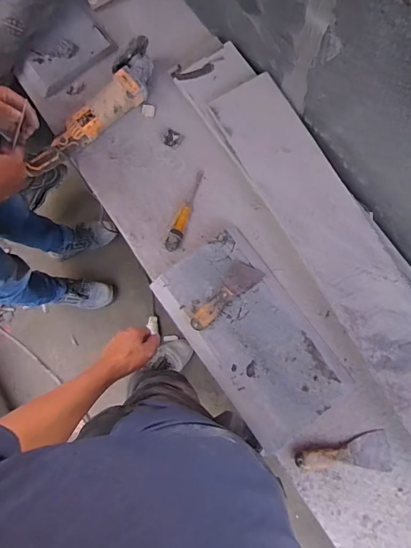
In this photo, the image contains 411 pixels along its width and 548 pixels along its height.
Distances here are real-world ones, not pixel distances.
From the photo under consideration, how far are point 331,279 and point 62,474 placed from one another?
0.601 m

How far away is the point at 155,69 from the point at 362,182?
21.68 inches

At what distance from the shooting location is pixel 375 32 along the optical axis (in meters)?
0.505

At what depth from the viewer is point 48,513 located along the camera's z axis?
18.9 cm

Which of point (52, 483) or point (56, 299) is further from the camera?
point (56, 299)

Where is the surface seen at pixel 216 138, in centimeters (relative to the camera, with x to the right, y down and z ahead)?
(2.5, -30.2, 83.4)

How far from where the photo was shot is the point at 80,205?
1.667 m

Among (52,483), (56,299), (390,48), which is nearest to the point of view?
(52,483)

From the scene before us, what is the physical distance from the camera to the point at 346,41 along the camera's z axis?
564mm

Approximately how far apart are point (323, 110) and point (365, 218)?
22.3cm

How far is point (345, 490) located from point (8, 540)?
2.333 ft

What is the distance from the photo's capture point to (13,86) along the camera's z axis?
0.887 meters

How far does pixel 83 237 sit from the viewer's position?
5.167 feet

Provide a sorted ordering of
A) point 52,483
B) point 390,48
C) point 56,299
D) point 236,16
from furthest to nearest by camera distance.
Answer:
point 56,299, point 236,16, point 390,48, point 52,483

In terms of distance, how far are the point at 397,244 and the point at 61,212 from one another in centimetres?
134.7

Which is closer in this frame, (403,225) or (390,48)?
(390,48)

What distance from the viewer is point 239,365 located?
2.429 feet

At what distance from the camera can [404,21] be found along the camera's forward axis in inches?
18.32

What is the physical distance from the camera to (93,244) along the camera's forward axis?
1.599m

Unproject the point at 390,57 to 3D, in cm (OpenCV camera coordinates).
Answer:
(25.2, -29.5, 51.2)

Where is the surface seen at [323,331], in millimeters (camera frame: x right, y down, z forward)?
(242, 119, 770)

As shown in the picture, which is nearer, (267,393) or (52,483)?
(52,483)

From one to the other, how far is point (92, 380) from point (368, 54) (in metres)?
0.625
